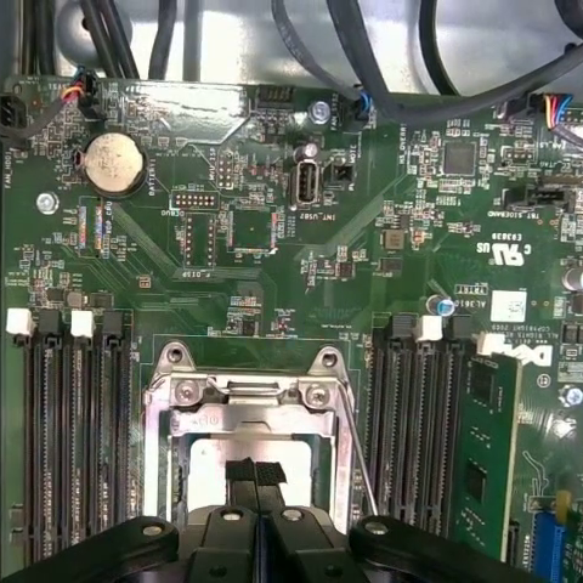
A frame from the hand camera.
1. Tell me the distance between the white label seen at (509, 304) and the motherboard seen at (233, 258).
106 mm
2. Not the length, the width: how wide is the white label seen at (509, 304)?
13 mm
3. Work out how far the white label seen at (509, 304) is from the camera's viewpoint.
180 mm
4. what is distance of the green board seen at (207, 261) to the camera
175 mm
